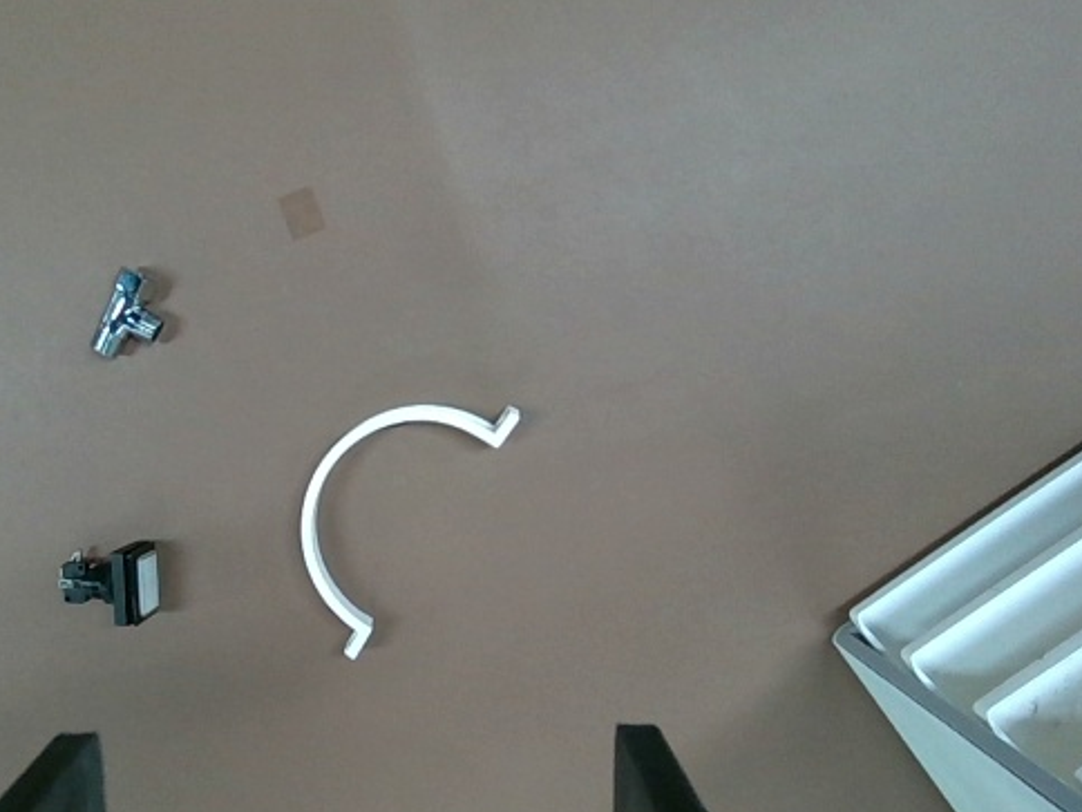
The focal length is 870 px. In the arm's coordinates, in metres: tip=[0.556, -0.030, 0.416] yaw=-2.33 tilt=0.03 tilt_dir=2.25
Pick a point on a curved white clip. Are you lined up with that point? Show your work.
Curved white clip: at (414, 414)
Spot straight below the gripper: (405, 440)
Gap right in the picture ≈ 0.006 m
Gap up in the picture ≈ 0.018 m
Picture right, in the arm's axes = (cos(yaw), sin(yaw)) = (cos(-2.33), sin(-2.33)) = (-0.688, -0.725)
Picture up, in the arm's axes = (-sin(yaw), cos(yaw)) = (0.725, -0.688)
Move = gap right × picture right + gap up × picture up = 0.006 × (-0.688, -0.725) + 0.018 × (0.725, -0.688) = (0.009, -0.017) m
New position = tip + move = (0.556, -0.030) + (0.009, -0.017) = (0.565, -0.047) m
Length of the move = √(0.009² + (-0.017)²) = 0.019 m
Lined up (within 0.02 m)? 0.019 < 0.02, so yes
